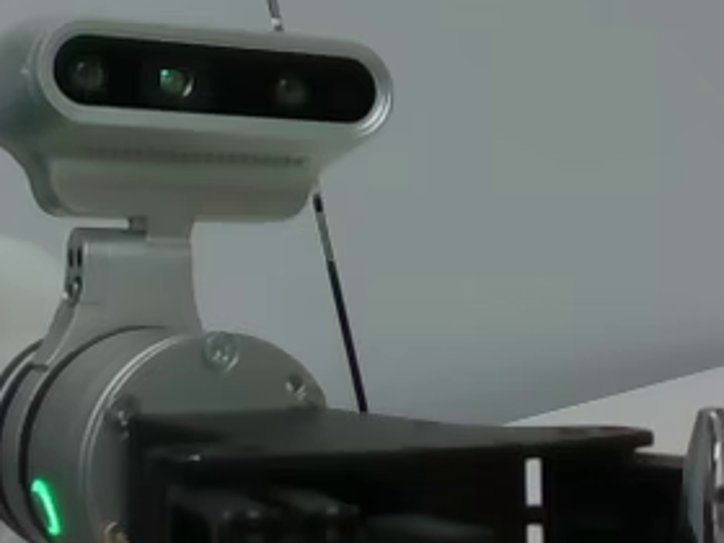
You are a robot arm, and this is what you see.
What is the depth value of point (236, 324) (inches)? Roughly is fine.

32in

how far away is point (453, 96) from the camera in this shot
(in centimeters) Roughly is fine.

81cm

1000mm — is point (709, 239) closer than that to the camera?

Yes

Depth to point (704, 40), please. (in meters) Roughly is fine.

0.81m

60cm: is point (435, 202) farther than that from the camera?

Yes

